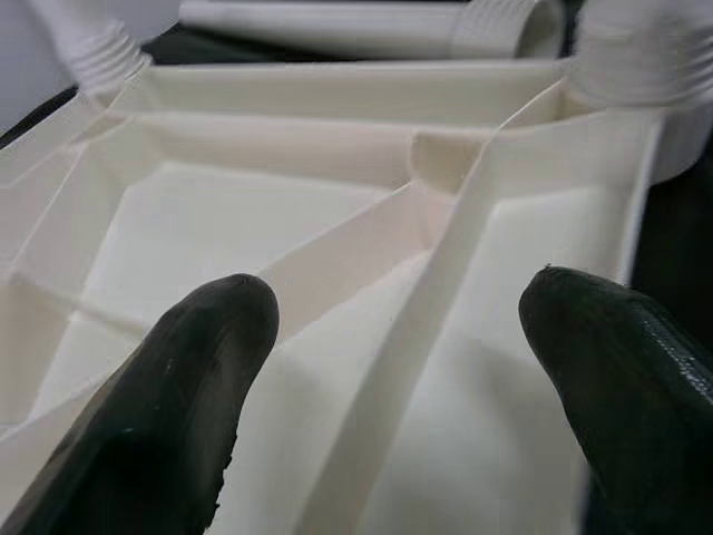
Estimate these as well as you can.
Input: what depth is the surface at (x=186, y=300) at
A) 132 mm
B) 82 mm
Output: B)
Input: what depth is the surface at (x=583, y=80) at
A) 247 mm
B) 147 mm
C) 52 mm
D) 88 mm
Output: B)
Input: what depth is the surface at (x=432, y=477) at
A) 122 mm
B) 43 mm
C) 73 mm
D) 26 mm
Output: A)
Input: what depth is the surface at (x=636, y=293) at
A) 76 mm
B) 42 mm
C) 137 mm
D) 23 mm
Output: A)
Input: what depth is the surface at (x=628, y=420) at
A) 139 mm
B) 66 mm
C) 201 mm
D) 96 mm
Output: B)
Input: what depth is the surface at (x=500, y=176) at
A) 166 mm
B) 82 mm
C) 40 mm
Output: A)
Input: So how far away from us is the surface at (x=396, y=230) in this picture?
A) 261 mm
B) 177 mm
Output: B)
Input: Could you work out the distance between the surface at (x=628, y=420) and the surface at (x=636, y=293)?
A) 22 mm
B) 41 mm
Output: A)
